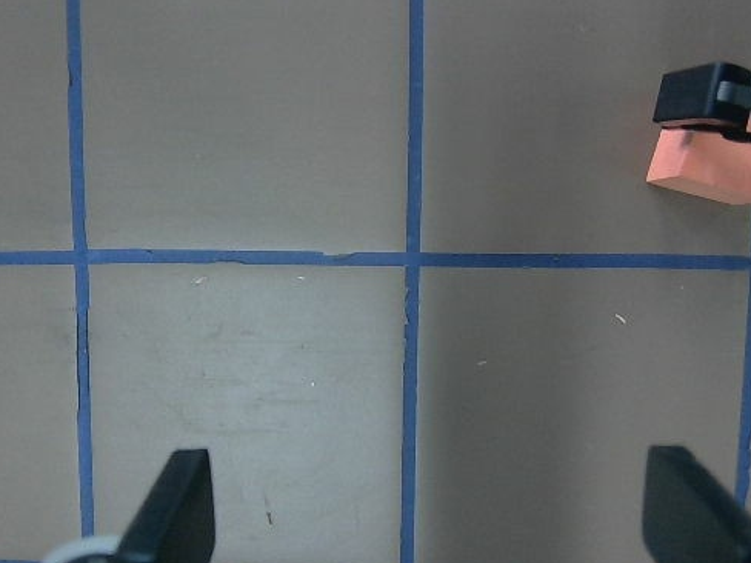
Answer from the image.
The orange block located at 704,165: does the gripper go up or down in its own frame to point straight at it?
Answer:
up
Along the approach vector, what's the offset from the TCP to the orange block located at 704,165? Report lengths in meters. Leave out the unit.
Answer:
0.301
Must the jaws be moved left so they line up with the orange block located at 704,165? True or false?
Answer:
false
